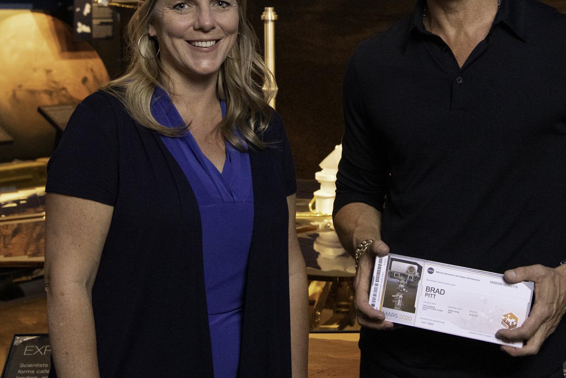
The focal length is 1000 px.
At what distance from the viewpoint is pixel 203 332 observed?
1.67m

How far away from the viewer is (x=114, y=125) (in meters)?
1.63

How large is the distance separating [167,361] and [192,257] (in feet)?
0.56

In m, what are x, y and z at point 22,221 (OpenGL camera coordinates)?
(-1.06, -0.12, -4.27)

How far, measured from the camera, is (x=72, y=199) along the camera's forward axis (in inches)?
62.1

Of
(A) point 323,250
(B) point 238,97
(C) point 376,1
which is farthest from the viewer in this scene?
(C) point 376,1

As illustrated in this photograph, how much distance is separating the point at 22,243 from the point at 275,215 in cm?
228

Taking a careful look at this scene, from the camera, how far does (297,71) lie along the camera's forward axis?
577cm

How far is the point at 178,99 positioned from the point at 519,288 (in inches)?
26.5

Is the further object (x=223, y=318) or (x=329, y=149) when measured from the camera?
(x=329, y=149)

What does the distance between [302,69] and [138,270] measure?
4.21 meters

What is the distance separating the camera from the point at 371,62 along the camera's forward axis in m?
1.78

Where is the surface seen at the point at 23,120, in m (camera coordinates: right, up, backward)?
(-2.13, 0.58, -8.53)

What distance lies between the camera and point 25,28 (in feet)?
28.4

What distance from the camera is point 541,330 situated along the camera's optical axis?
1540 mm

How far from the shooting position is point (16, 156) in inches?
335

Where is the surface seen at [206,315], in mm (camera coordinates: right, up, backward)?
(-122, -204, -1676)

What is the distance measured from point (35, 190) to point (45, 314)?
1365mm

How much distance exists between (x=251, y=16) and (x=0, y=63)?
3.28 m

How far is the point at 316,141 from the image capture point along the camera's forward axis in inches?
227

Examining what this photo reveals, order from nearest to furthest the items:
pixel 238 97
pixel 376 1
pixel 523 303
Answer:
pixel 523 303
pixel 238 97
pixel 376 1

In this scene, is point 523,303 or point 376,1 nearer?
point 523,303
